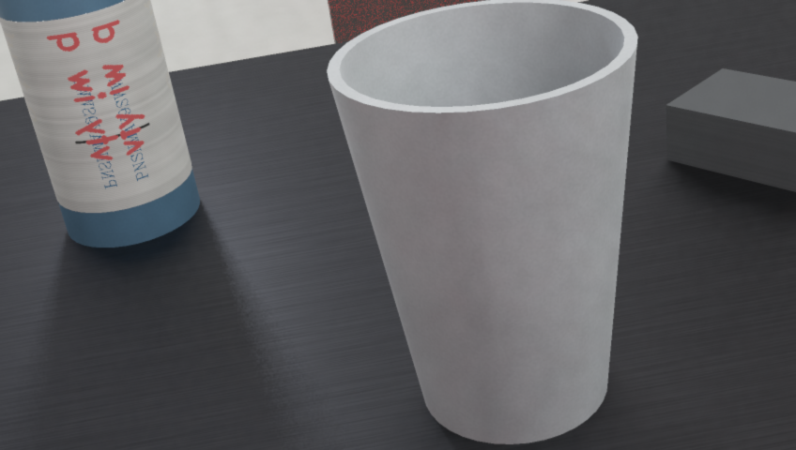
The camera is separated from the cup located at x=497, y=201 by 24.2 centimeters.
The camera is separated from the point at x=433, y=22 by 29.0 centimeters.
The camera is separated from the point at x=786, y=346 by 30.6 centimeters.
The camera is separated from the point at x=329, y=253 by 38.6 centimeters.
